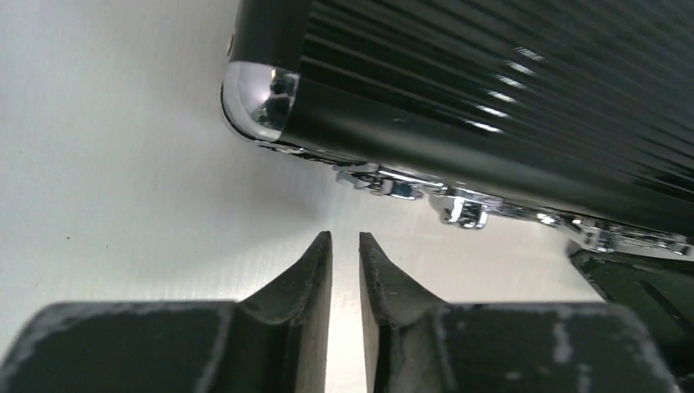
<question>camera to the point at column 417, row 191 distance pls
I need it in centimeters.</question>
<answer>12.8</answer>
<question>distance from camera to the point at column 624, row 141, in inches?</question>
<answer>5.2</answer>
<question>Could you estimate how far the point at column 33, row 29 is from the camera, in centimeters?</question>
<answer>11.3</answer>
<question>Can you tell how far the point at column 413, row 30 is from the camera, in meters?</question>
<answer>0.091</answer>
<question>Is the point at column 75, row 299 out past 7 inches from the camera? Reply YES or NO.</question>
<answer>NO</answer>
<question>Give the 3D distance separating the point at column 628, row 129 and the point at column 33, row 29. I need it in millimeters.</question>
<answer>211</answer>
